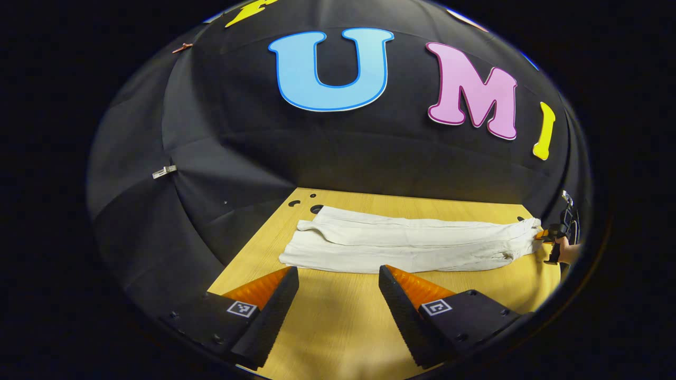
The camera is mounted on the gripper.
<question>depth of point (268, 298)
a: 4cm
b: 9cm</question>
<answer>b</answer>
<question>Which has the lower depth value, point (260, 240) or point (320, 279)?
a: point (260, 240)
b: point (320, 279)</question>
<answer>b</answer>
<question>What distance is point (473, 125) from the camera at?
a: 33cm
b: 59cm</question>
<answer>a</answer>
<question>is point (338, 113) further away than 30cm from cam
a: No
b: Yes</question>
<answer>b</answer>
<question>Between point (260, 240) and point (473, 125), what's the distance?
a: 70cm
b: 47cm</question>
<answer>a</answer>
